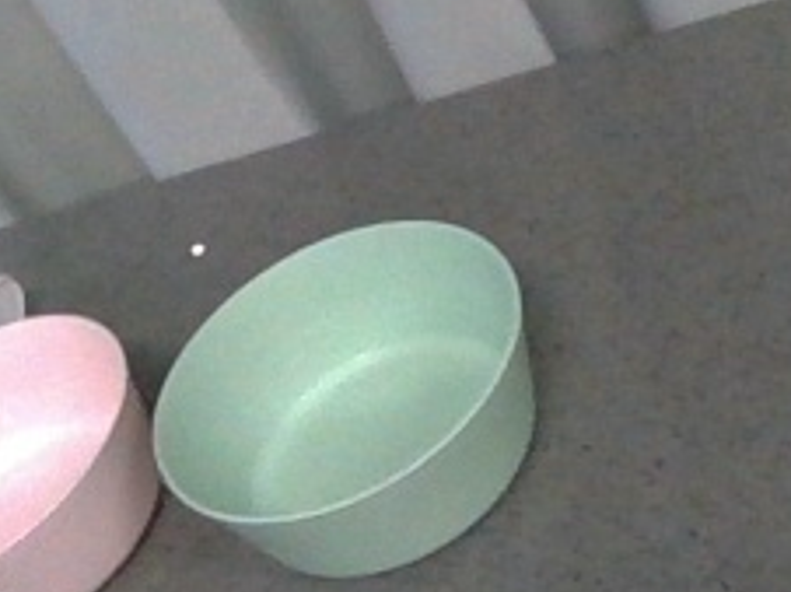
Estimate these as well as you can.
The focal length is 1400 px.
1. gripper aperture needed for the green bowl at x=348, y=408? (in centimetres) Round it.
Approximately 12 cm.
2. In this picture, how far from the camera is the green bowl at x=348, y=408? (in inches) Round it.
Approximately 18 in.
